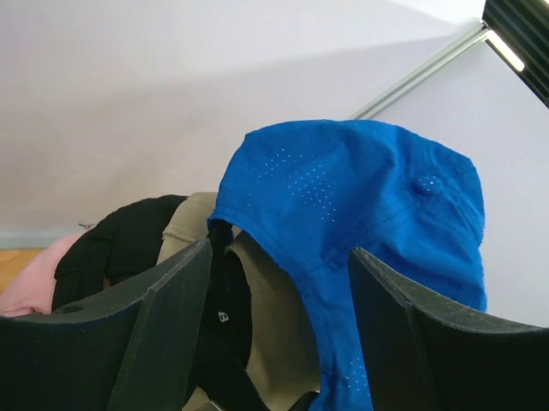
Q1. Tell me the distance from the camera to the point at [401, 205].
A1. 0.183 m

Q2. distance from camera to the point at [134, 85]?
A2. 0.441 m

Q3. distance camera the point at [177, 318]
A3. 0.102 m

